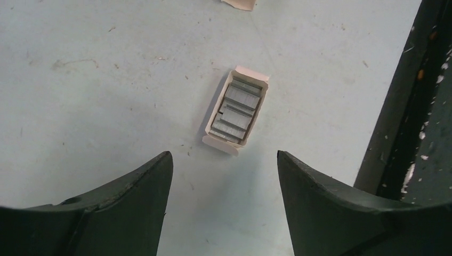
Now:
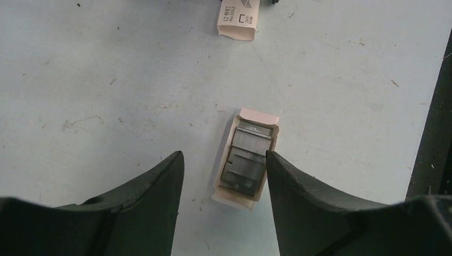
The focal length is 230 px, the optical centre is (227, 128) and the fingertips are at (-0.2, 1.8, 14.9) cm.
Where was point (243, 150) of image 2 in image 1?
[234, 102]
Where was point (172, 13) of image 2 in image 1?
out of view
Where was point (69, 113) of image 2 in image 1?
[61, 53]
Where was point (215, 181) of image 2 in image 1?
[205, 128]
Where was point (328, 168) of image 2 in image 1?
[305, 127]
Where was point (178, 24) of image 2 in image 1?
out of view
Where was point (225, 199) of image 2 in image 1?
[214, 143]
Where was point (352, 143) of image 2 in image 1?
[327, 109]
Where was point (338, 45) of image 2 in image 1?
[323, 26]
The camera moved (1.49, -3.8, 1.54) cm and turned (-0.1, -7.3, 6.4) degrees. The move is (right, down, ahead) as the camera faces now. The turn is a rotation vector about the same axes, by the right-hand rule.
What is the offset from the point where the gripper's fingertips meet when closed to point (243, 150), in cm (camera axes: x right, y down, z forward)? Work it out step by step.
Same point in image 1: (234, 102)
Lens distortion: small
Without the rotation = (234, 102) rotated by (0.1, 7.3, -6.4) degrees = (261, 99)
Parallax in y = 99 − 150 = -51 px
Pixels from centre = 99 − 128 = -29 px
Depth = (focal length × move down − pixels from centre × move ahead) / parallax = (230 × (-3.8) − (-29) × 1.54) / (-51) = (-874 − (-44.66)) / (-51) = -829.34 / (-51) = 16.3 cm
Right of the camera = (x − centre x) × depth / focal length = (243 − 227) × 16.3 / 230 = 1.1 cm
Down from the camera = (y − centre y) × depth / focal length = (150 − 128) × 16.3 / 230 = 1.6 cm
Offset = (right, down, depth) − fingertips = (1.1, 1.6, 16.3) − (-0.2, 1.8, 14.9) = (1.3, -0.2, 1.4) cm
If I closed now, would that point be between the fingertips? maybe
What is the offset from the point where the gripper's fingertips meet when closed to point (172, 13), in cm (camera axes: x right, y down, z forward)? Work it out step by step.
Same point in image 1: out of view, so can't triangulate
Estimated depth ≈ 20.8 cm
Right of the camera ≈ -4.9 cm
Down from the camera ≈ -10.6 cm
Offset = (right, down, depth) − fingertips = (-4.9, -10.6, 20.8) − (-0.2, 1.8, 14.9) = (-4.7, -12.4, 5.9) cm
If I closed now, would that point be between the fingertips? no
